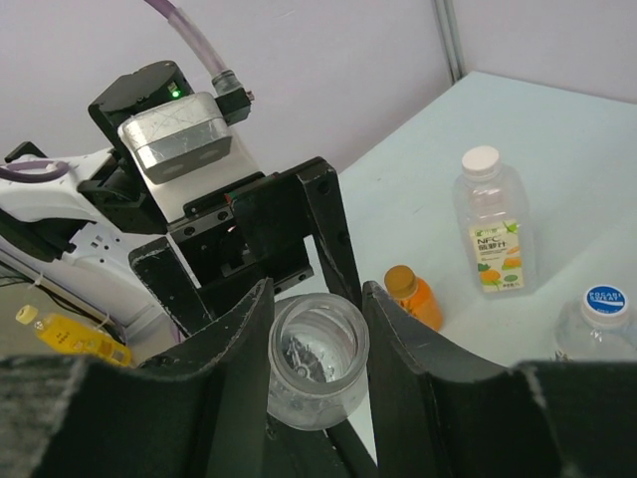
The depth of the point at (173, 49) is 677 mm.
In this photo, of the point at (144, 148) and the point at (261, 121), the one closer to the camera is the point at (144, 148).
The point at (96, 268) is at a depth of 514 mm.
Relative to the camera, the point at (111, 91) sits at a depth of 246 mm.
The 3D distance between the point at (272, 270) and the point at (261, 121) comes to 629 mm.
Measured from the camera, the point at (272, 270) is 256 mm away.
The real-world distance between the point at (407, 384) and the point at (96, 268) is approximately 548 mm.
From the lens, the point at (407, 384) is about 68 mm away.
